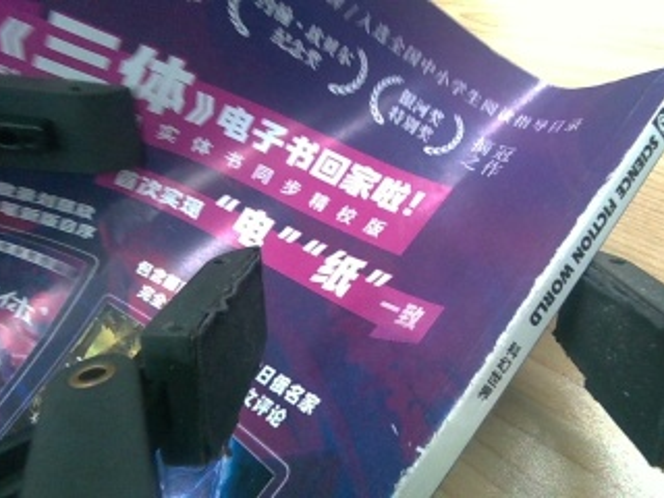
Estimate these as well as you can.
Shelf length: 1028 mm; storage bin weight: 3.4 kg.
Distance of the spot at x=567, y=445 relative to the spot at x=21, y=204? Answer in centimeters.
16.4

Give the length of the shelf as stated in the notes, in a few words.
1028 mm

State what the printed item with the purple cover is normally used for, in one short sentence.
It is normally used for reading.

What distance separates the spot at x=287, y=378 from the cover at x=349, y=156? Answer in centimeters.
6.6

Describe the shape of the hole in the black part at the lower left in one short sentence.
The hole is round.

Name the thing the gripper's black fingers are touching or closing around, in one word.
Magazine

